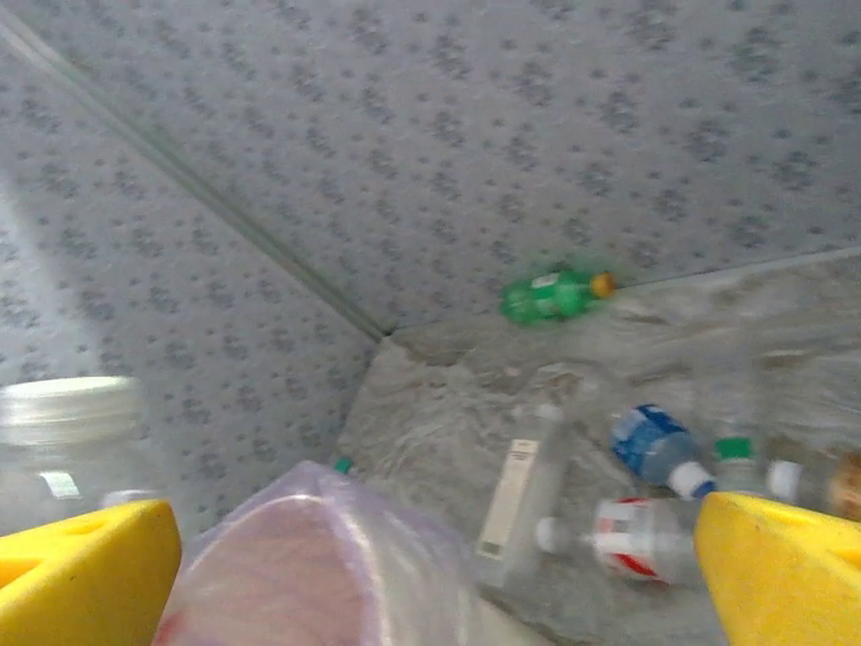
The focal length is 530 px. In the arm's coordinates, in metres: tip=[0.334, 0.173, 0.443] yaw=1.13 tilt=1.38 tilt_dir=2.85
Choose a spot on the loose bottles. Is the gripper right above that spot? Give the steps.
Loose bottles: pixel (646, 451)
Spot straight below the gripper: below the image
Error right in the image ~ -0.040 m
Error up in the image ~ 0.240 m
Image right, in the arm's axes = (cos(yaw), sin(yaw)) = (cos(1.13), sin(1.13)) = (0.427, 0.904)
Image up, in the arm's axes = (-sin(yaw), cos(yaw)) = (-0.904, 0.427)
Move = error right * image right + error up * image up = -0.040 * (0.427, 0.904) + 0.240 * (-0.904, 0.427) = (-0.234, 0.066) m
Goal = tip + move = (0.334, 0.173) + (-0.234, 0.066) = (0.100, 0.239) m
Distance to move = sqrt((-0.234)**2 + 0.066**2) = 0.243 m
Lined up (within 0.02 m)? 0.243 >= 0.02, so no
